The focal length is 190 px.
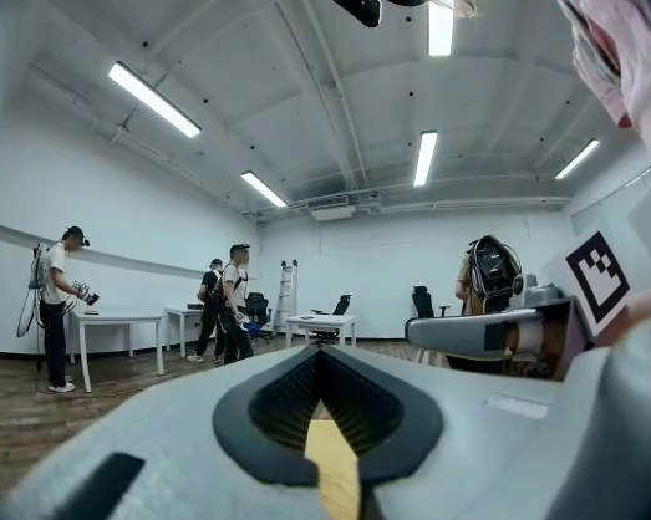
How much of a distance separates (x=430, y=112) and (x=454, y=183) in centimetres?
201.7

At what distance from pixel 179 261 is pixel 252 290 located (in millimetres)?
2055

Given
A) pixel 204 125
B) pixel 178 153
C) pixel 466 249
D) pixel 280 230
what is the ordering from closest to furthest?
pixel 204 125 < pixel 178 153 < pixel 466 249 < pixel 280 230

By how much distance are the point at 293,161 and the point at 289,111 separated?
104.6 cm

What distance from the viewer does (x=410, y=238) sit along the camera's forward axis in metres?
3.859

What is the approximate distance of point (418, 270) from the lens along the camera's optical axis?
3.695 meters

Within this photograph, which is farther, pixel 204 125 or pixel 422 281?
pixel 422 281

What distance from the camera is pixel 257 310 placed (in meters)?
3.464

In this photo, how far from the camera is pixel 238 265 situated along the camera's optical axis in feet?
6.207

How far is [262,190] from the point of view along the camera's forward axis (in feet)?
9.680

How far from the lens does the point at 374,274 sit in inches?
154.78

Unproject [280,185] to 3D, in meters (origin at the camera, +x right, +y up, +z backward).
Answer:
(-0.963, 1.616, -3.833)

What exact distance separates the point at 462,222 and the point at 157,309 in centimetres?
600.5

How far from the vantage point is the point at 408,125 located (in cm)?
240.0

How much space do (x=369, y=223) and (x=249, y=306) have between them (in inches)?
122.44

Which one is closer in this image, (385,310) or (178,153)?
(178,153)

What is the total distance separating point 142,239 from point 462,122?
5.277 m

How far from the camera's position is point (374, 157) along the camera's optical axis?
3.155 meters

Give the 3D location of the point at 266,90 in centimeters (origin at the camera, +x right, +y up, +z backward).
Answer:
(-68.4, 208.4, -174.2)

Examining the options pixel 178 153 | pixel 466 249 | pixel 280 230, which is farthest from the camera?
pixel 280 230

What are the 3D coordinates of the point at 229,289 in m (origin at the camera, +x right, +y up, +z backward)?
(-0.925, -0.290, -1.677)

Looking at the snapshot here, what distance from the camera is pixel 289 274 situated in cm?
446.1

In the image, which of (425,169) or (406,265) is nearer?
(425,169)
